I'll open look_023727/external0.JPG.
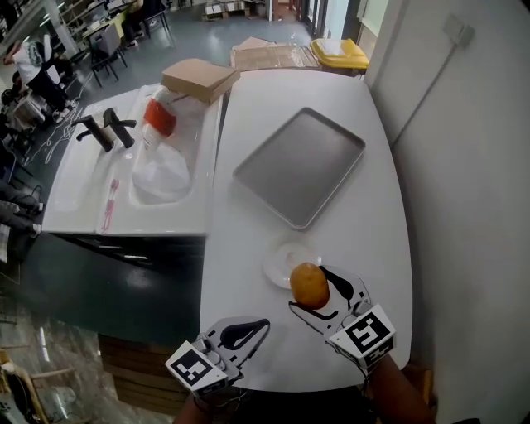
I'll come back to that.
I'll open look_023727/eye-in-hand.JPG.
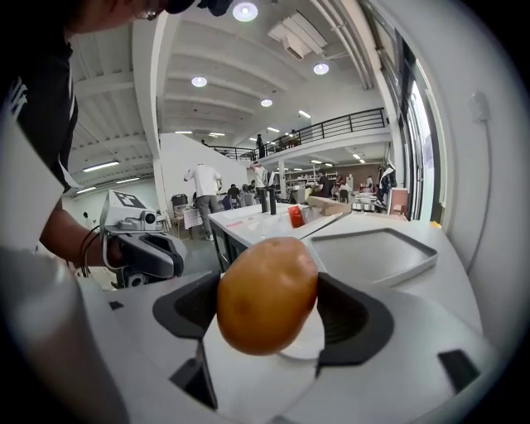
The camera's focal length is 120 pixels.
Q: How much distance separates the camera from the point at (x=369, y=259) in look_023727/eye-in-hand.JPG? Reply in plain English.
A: The point at (x=369, y=259) in look_023727/eye-in-hand.JPG appears at a camera distance of 30 centimeters.
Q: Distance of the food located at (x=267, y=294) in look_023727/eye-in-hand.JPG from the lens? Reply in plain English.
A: The depth at the food located at (x=267, y=294) in look_023727/eye-in-hand.JPG is 7 centimeters.
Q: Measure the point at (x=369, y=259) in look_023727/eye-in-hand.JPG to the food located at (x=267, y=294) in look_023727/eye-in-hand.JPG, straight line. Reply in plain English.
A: Taking depth into account, the point at (x=369, y=259) in look_023727/eye-in-hand.JPG and the food located at (x=267, y=294) in look_023727/eye-in-hand.JPG are 40 centimeters apart.
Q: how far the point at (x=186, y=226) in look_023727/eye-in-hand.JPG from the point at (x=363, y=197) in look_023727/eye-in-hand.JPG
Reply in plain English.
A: As the crow flies, the point at (x=186, y=226) in look_023727/eye-in-hand.JPG to the point at (x=363, y=197) in look_023727/eye-in-hand.JPG is 458 centimeters.
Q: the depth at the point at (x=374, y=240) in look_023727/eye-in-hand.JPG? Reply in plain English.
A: From where the picture was taken, the point at (x=374, y=240) in look_023727/eye-in-hand.JPG is about 38 centimeters away.
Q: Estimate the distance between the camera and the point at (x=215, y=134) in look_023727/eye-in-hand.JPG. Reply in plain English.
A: The camera sees the point at (x=215, y=134) in look_023727/eye-in-hand.JPG at a depth of 594 centimeters.
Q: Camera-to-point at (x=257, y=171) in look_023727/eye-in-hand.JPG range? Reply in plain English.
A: The camera's distance to the point at (x=257, y=171) in look_023727/eye-in-hand.JPG comes out to 312 centimeters.
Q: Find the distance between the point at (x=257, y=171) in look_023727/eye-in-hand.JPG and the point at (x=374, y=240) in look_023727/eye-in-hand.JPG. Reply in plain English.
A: The vector from the point at (x=257, y=171) in look_023727/eye-in-hand.JPG to the point at (x=374, y=240) in look_023727/eye-in-hand.JPG has a length of 303 centimeters.
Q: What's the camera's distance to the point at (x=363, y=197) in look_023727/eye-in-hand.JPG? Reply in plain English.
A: Along the camera's viewing axis, the point at (x=363, y=197) in look_023727/eye-in-hand.JPG is 302 centimeters out.
